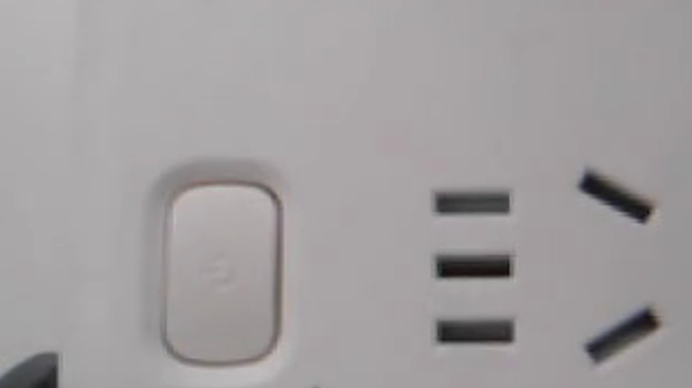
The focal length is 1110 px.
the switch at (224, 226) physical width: 1 centimeter
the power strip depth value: 11 centimeters
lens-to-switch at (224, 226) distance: 11 centimeters
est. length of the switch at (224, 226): 2 centimeters
